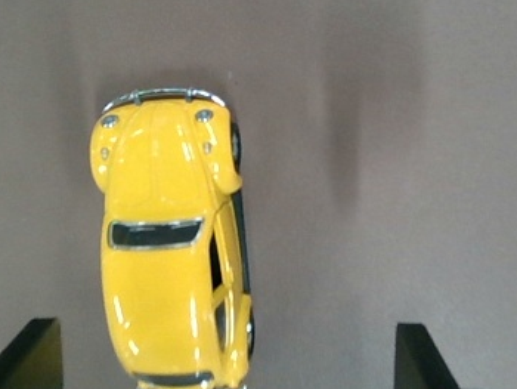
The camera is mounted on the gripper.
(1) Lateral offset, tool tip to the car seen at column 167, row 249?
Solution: 18 mm left
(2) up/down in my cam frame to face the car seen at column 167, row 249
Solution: Up
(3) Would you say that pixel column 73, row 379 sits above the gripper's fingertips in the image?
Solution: No
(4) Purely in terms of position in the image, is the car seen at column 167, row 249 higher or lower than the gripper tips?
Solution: Higher
